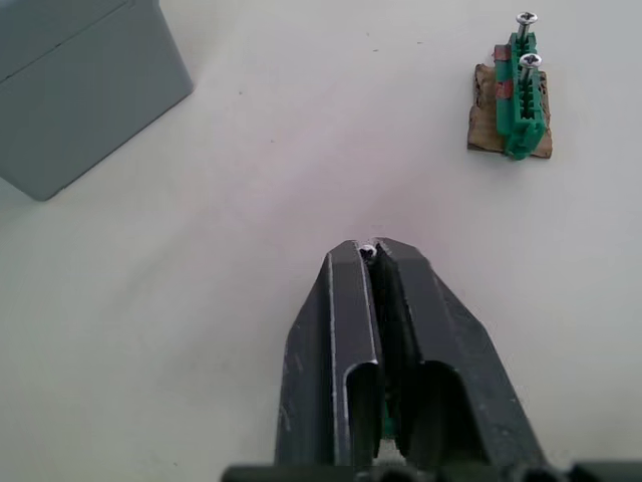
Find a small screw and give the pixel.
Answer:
(367,252)

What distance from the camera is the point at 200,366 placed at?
11.1cm

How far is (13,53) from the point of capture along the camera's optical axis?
0.106 metres

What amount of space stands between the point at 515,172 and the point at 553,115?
0.098 ft

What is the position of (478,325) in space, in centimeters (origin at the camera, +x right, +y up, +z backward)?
(2.6, -1.4, -6.5)

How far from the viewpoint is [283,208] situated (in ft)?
0.434

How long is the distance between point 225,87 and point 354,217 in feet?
0.259

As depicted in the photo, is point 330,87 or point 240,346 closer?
point 240,346

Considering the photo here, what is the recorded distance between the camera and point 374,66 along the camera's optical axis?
0.159m

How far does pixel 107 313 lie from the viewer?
0.120 meters

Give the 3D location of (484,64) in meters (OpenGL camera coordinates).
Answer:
(0.065, 0.070, -0.156)

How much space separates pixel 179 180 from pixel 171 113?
32 mm

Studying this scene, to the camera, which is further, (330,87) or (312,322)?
(330,87)

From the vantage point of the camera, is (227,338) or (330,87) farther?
(330,87)

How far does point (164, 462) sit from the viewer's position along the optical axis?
0.101 metres

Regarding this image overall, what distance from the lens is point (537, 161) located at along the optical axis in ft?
0.433

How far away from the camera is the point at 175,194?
138mm

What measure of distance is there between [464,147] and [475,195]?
21mm
